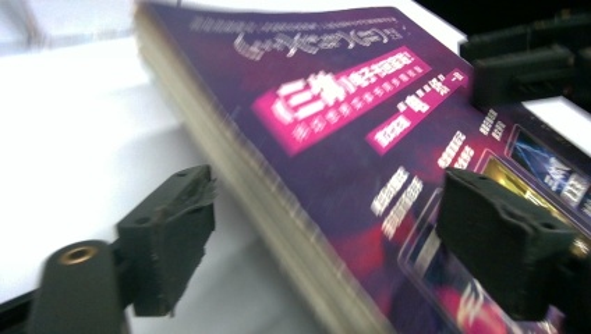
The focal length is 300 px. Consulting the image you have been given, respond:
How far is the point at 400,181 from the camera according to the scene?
4.38 inches

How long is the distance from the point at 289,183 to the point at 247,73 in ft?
0.17

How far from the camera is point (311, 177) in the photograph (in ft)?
0.33

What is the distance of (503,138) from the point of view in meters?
0.15

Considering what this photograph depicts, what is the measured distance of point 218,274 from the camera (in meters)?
0.11

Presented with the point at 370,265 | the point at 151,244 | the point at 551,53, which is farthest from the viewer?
the point at 551,53

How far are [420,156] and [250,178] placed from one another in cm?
7.1

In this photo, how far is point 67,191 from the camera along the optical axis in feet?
0.38

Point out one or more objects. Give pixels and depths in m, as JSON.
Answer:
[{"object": "purple cover", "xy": [335, 117], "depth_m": 0.120}]

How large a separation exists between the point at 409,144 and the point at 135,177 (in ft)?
0.38

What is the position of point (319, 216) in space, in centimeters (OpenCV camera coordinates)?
(0.7, 1.5, 9.2)

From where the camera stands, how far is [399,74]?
0.16 m

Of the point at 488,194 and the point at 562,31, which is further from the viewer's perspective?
the point at 562,31

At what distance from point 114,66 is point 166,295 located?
0.15 m

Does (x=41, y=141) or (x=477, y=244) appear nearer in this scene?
(x=477, y=244)

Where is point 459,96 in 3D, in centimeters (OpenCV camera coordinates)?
(9.0, -3.9, 16.6)

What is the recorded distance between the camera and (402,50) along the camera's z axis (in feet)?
0.58

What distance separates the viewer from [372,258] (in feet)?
0.29
